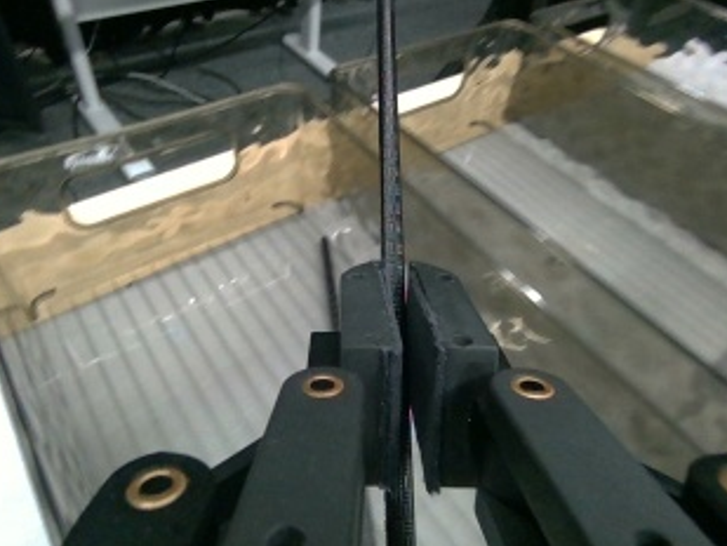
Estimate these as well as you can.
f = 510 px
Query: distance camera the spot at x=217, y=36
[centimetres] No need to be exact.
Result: 187 cm
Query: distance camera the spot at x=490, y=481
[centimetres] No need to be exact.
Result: 7 cm
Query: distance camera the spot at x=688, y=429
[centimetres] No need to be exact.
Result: 18 cm
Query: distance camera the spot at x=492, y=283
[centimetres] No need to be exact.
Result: 19 cm
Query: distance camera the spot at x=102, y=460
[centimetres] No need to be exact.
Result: 20 cm
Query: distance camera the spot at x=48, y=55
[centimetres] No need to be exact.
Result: 160 cm
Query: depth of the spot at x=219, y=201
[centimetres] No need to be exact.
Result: 27 cm
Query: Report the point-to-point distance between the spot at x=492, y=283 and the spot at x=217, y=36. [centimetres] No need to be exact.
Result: 199 cm
